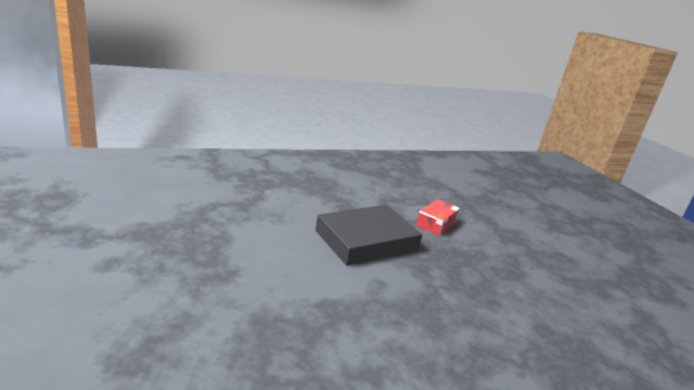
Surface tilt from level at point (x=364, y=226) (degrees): 0
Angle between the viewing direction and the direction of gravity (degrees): 64
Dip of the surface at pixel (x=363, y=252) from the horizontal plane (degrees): 90
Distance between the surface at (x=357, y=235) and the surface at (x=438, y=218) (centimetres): 14.8
